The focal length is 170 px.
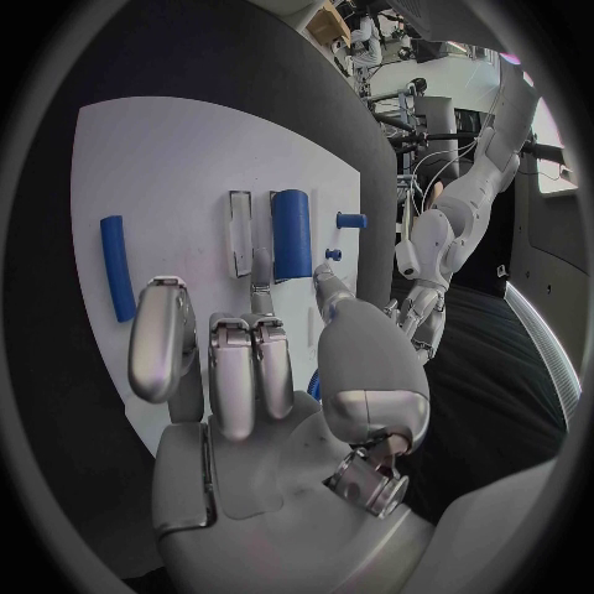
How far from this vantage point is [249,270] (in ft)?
0.451

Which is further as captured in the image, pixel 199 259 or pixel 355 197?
pixel 355 197

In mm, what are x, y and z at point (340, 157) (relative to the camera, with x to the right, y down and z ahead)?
(80, -184, 233)

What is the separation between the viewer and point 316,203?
194mm

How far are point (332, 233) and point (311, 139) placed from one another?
0.108 metres

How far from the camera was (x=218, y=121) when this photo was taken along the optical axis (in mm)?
100

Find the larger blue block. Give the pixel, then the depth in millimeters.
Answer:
[292,234], 126 millimeters

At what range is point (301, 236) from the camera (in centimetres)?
12.8

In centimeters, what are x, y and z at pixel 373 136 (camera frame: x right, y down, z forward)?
(20.5, -32.6, 32.0)

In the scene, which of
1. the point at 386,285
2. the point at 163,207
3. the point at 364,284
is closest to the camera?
the point at 163,207

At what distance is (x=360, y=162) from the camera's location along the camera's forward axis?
284 mm

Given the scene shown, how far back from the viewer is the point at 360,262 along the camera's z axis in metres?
0.339

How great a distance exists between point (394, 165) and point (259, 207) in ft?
2.066

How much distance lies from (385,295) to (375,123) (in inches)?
18.18

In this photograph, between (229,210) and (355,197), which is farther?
(355,197)

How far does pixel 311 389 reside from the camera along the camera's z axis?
26.0cm

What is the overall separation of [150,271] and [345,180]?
0.281m

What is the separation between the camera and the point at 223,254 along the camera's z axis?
0.131 metres
